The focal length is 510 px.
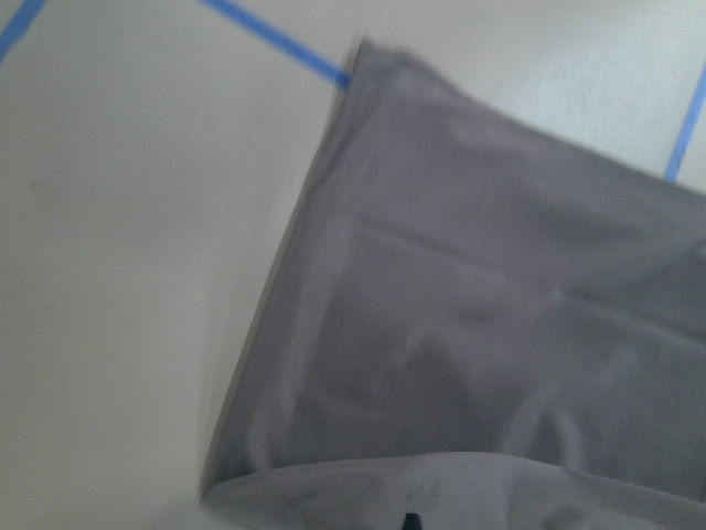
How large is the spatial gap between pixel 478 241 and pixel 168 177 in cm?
19.2

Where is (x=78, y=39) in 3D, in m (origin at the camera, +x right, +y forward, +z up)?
(-0.153, 0.285, 0.128)

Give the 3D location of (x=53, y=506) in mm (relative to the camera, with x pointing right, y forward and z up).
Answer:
(-158, 268, -125)

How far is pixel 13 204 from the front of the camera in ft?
0.893

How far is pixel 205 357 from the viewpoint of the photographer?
28.9 centimetres

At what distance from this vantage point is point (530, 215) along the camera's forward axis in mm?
339

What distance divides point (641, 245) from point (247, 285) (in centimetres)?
27.0

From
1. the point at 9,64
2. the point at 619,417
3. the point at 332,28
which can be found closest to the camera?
the point at 9,64

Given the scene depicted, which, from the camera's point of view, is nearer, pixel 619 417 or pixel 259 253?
pixel 259 253

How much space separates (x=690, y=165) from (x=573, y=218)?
0.108 metres

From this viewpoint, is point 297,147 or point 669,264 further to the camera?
point 669,264

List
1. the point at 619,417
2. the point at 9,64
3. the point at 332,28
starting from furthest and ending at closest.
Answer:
the point at 619,417 > the point at 332,28 > the point at 9,64

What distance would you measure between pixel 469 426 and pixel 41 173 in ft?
0.939

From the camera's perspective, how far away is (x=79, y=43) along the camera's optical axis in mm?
285

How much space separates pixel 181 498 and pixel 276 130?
215 mm

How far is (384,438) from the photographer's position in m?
0.307

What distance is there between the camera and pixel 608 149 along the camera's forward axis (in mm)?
357

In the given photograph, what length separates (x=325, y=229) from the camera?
0.308m

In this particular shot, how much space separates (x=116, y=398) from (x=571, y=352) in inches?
11.02

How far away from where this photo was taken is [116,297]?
11.06 inches

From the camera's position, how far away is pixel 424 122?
0.325m

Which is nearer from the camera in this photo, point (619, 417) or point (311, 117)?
point (311, 117)

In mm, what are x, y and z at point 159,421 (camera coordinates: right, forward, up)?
(-107, 282, -84)
